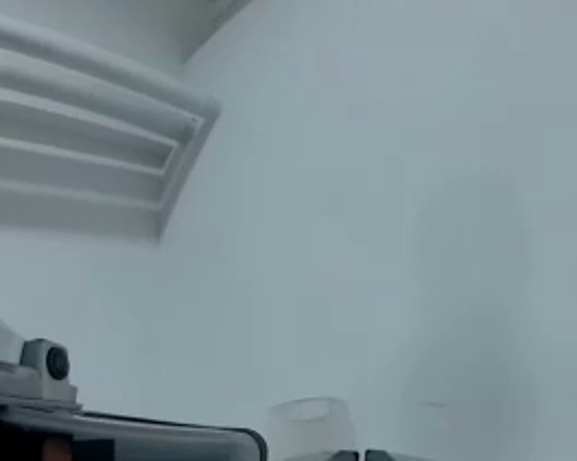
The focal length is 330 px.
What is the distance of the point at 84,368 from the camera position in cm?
120.1

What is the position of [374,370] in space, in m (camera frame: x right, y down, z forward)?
(0.184, 0.309, 0.669)

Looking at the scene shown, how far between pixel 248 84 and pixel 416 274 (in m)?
0.935

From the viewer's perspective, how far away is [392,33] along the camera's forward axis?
790mm

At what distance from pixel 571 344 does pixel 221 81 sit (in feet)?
4.724

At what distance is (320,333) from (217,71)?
1.172 meters

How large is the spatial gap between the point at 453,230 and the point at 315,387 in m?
0.515

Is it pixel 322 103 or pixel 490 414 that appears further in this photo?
pixel 322 103

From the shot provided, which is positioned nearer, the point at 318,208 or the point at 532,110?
the point at 532,110

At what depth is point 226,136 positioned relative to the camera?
1.254m

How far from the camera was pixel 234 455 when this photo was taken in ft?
0.384

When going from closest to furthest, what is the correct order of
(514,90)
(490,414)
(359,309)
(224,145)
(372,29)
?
1. (490,414)
2. (514,90)
3. (359,309)
4. (372,29)
5. (224,145)

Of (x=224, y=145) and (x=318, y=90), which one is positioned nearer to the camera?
(x=318, y=90)

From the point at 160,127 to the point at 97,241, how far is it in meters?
0.532

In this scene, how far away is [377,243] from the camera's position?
724mm

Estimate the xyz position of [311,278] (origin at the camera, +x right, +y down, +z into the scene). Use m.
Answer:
(0.057, 0.123, 0.850)

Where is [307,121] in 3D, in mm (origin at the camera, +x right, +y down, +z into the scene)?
(46, -313, 954)

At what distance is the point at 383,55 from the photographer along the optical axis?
2.616 ft

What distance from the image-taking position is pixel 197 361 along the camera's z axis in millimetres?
1185

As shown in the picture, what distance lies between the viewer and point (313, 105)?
3.098 ft

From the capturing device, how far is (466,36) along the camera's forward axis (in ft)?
2.108

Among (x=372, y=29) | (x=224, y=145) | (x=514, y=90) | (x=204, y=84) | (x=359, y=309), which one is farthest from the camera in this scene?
(x=204, y=84)

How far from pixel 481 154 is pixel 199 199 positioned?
102.8 centimetres
